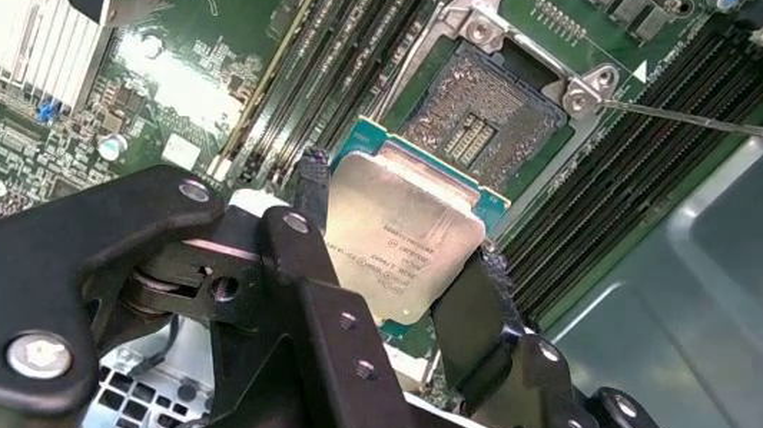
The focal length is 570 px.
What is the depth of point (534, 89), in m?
0.212
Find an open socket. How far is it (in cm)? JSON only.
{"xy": [493, 102], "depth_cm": 21.5}
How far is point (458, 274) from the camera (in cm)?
15.4
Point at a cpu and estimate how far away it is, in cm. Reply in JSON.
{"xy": [400, 262], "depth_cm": 15.0}
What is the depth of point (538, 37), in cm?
20.4
